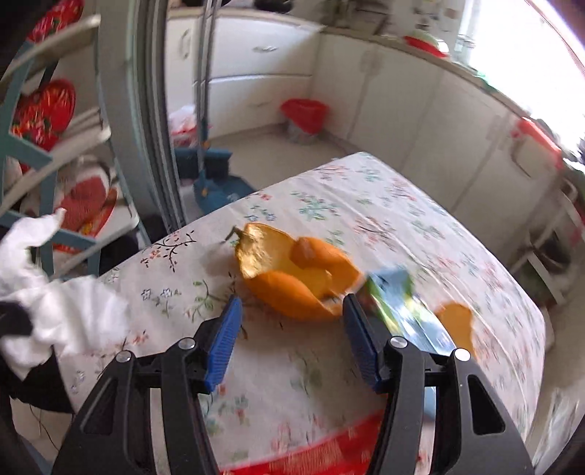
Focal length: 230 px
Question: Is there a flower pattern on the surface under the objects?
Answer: Yes, the surface is covered in a flower pattern.

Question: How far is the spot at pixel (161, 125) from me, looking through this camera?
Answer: 37.4 cm

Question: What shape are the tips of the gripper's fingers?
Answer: Narrow, with blunt ends

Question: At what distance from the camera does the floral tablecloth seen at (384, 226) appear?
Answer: 25.6 cm

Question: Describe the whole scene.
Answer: Two dark gripper fingers reach over a surface with a floral print, where a crumpled tan and orange item lies near the middle. Green, blue and red items lie nearby, and something white and crumpled is at the left edge. Behind are a metal frame with shelves, pale cabinets and a red container on the floor.

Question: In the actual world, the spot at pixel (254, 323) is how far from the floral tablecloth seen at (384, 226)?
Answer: 18.8 cm

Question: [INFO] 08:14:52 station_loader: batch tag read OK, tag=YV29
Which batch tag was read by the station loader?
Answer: YV29

